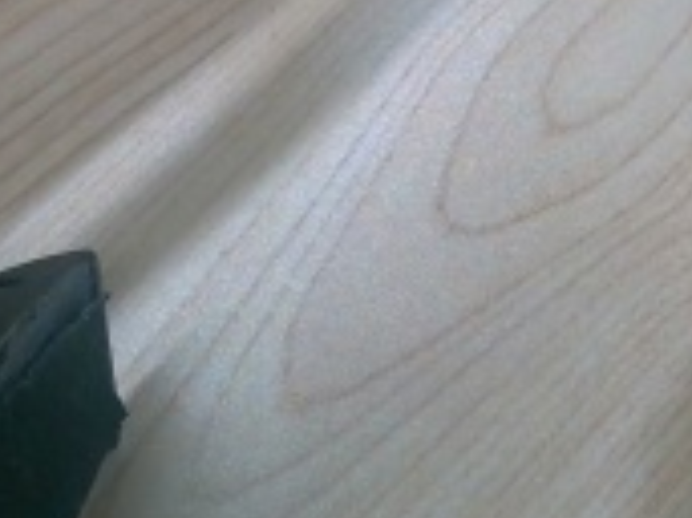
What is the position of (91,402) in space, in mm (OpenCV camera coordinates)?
(-25, 14, 86)

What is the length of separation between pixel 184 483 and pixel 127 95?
5.6 centimetres

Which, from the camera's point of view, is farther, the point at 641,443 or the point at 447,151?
the point at 447,151

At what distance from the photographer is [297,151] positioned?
12.0 cm

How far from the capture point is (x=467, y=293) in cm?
10.9

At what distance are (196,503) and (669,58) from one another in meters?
0.09

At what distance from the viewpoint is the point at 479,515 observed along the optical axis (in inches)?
3.76

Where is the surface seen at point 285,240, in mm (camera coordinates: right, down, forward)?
(-8, -2, 113)

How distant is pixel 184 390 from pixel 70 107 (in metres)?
0.05

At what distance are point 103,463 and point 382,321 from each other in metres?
0.04

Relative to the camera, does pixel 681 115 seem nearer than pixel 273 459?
No

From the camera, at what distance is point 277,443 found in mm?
101

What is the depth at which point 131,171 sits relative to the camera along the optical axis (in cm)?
11.9

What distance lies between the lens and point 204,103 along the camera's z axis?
0.12m

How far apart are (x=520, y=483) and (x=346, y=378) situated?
0.02 meters

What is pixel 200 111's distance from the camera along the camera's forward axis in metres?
0.12

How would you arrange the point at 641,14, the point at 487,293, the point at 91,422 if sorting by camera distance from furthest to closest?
the point at 641,14 > the point at 487,293 > the point at 91,422

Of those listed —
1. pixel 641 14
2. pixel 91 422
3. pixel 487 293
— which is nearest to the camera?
pixel 91 422

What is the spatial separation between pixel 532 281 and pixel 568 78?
0.107 ft

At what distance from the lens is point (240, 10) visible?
0.13 m

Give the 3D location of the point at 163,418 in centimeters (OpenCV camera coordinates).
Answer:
(-2.1, 1.9, 10.3)

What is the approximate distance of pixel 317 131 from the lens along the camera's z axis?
0.398 ft

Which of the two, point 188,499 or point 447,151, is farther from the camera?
point 447,151
